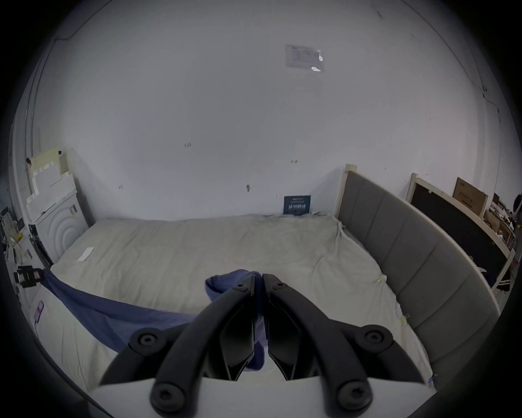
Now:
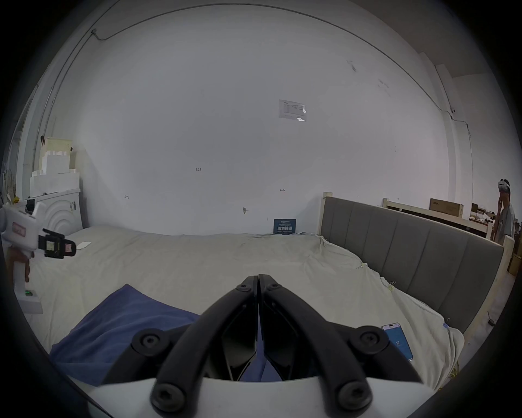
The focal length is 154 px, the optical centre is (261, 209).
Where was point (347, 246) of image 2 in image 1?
[368, 244]
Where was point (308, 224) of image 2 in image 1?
[325, 202]
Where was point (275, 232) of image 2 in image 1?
[285, 212]
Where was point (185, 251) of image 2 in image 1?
[182, 248]
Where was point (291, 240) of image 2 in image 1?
[304, 227]
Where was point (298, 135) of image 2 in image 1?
[313, 91]
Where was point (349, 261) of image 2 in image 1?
[367, 270]
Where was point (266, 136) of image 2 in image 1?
[269, 93]
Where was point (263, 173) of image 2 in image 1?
[268, 141]
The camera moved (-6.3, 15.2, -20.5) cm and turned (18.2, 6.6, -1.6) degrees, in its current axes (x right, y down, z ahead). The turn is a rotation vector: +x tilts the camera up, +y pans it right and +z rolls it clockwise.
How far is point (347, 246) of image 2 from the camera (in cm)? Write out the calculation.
Match in image 1: (368, 244)
Lens distortion: too large to triangulate
Estimated depth: about 77.0 cm
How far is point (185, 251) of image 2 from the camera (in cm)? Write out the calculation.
Match in image 1: (182, 248)
Lens distortion: too large to triangulate
Estimated depth: about 75.2 cm
